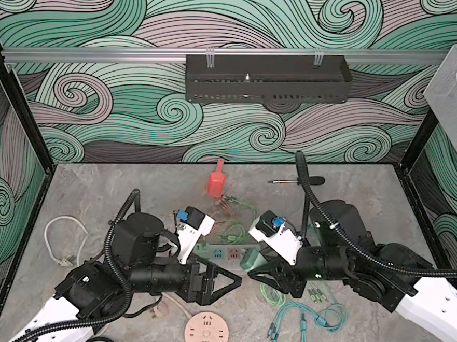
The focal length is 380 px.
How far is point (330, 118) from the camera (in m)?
1.153
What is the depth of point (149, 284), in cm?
58.2
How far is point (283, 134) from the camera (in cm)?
120.1
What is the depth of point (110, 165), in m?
1.237
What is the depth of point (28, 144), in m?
1.159
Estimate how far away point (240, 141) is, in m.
1.219
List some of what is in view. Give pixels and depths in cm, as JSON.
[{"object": "red plastic scoop", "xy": [218, 180], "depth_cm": 118.0}, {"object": "round pink socket", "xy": [207, 335], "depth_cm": 85.5}]
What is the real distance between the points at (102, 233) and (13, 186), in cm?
29.3
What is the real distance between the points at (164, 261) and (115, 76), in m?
0.646
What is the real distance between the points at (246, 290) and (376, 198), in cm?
51.7
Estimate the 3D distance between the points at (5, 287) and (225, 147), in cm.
75.3
